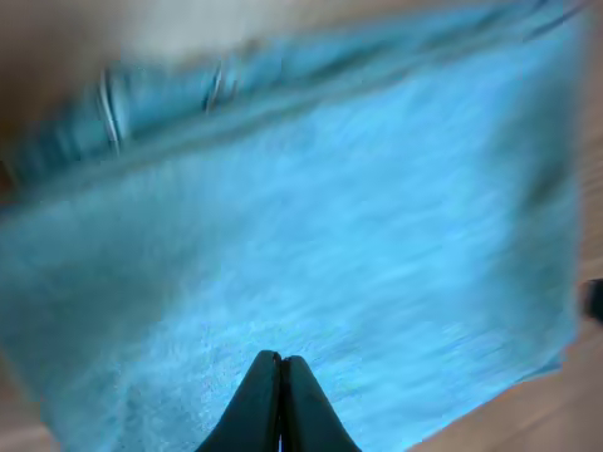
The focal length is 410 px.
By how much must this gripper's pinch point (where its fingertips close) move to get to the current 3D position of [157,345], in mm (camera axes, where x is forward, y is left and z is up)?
(97, 64, -23)

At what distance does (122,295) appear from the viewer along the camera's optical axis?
179mm

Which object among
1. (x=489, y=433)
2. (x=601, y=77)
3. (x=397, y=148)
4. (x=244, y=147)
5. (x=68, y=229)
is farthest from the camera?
(x=489, y=433)

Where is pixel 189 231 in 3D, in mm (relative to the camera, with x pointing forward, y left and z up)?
(185, 52, -3)

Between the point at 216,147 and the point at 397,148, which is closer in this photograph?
the point at 216,147

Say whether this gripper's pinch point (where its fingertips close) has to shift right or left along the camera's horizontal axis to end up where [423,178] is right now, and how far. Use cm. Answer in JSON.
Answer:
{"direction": "right", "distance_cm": 7.3}

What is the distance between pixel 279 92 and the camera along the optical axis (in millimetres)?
195

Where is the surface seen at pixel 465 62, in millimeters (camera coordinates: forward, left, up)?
(224, -89, 89)

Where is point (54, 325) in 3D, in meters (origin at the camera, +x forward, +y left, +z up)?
(0.170, 0.106, -0.043)

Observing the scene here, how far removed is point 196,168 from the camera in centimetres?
18.0

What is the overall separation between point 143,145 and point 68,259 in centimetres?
5.8

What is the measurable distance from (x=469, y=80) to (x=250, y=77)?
121mm

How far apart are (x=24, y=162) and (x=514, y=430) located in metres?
0.457

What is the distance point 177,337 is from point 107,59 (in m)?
0.129

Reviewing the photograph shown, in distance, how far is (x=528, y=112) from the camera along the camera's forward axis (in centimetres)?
24.9

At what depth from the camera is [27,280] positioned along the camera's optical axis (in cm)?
16.1

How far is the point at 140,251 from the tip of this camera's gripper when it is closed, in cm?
10.8

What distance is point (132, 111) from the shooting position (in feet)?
0.578

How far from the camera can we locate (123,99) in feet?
0.571

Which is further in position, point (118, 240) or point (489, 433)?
point (489, 433)

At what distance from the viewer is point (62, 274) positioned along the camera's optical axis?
0.166 meters

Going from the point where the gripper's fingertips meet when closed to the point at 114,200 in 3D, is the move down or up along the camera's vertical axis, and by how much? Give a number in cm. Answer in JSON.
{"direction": "up", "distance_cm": 4.5}

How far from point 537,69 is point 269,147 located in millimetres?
173

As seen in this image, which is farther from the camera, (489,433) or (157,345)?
(489,433)

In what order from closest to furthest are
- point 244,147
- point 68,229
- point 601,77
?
1. point 68,229
2. point 244,147
3. point 601,77

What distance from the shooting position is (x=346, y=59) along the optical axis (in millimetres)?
206

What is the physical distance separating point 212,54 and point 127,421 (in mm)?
179
